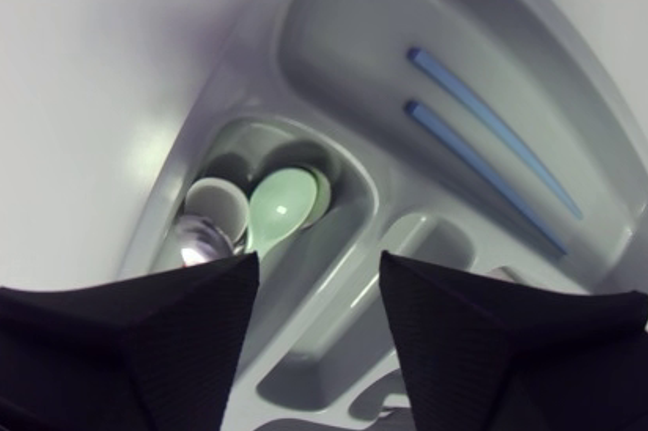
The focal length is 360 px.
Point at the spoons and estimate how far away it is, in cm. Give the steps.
Pixel: (260, 209)
Edge pixels: (256, 187), (298, 229)
Span in the image = √((298 − 256)² + (229 − 187)²) = 59 px
Real span ≈ 2.4 cm
Distance = focal length × real span / span in the image = 360 × 2.4 / 59 = 14.6 cm
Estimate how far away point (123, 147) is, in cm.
13.3
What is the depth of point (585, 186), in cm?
19.3
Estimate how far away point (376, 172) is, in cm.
11.4
